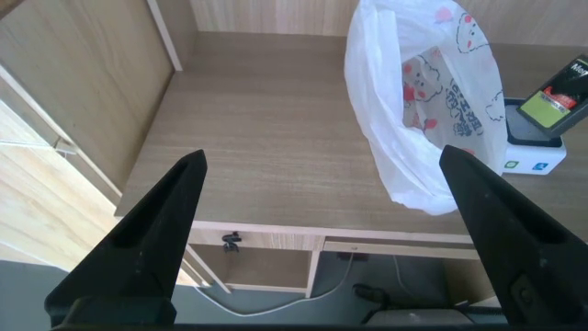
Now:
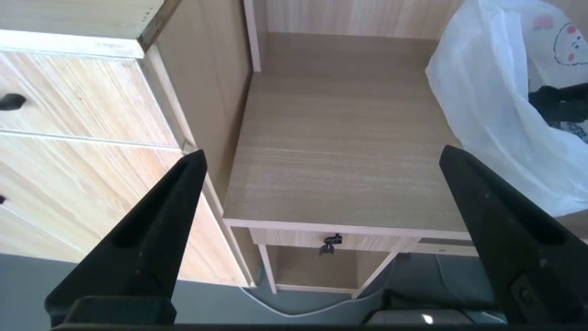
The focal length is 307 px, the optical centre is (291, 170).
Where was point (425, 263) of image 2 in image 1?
[382, 262]
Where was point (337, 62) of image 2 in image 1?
[261, 62]
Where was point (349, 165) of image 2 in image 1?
[250, 164]
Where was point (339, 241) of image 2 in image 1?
[238, 239]
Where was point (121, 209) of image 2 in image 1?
[33, 207]
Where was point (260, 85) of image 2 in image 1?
[179, 84]
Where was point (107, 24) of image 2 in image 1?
out of view
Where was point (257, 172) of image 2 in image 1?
[157, 170]
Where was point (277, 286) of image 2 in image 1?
[227, 285]
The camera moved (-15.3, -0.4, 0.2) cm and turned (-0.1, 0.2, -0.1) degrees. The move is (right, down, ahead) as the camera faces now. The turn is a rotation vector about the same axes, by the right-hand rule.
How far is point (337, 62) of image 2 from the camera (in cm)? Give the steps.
In image 1: (261, 62)
Lens distortion: small
Without the rotation = (261, 62) rotated by (0.1, -0.2, 0.1) degrees = (260, 61)
Parallax in x = 260 - 337 = -77 px
Pixels from centre = 260 - 291 = -31 px
Depth = (focal length * move right - pixels from centre * move ahead) / parallax = (307 * (-15.3) - (-31) * 0.2) / (-77) = (-4697.1 - (-6.2)) / (-77) = -4690.9 / (-77) = 60.9 cm
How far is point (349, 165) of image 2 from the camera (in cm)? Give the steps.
In image 1: (250, 164)
Lens distortion: small
Without the rotation = (250, 164) rotated by (0.1, -0.2, 0.1) degrees = (249, 163)
Parallax in x = 249 - 349 = -100 px
Pixels from centre = 249 - 291 = -42 px
Depth = (focal length * move right - pixels from centre * move ahead) / parallax = (307 * (-15.3) - (-42) * 0.2) / (-100) = (-4697.1 - (-8.4)) / (-100) = -4688.7 / (-100) = 46.9 cm
